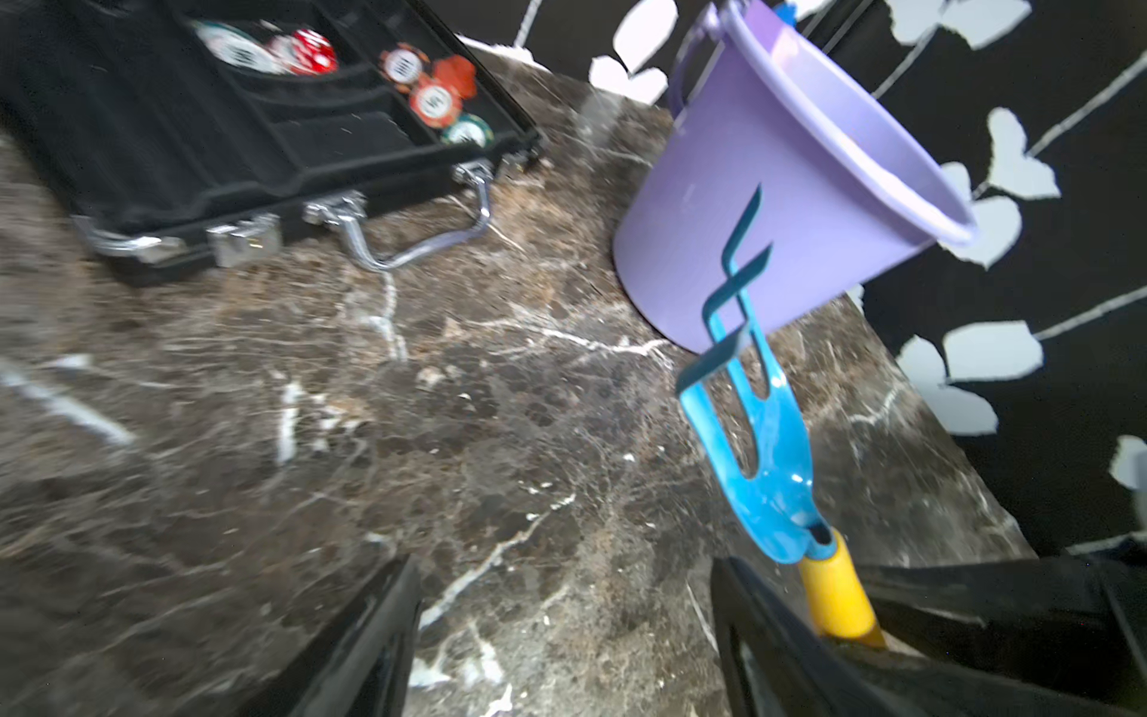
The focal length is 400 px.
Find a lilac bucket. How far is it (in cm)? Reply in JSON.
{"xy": [778, 125], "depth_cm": 21.2}
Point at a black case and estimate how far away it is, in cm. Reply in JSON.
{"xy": [177, 145], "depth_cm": 21.1}
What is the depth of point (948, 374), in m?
0.564
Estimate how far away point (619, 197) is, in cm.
43.1
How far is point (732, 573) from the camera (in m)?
0.087
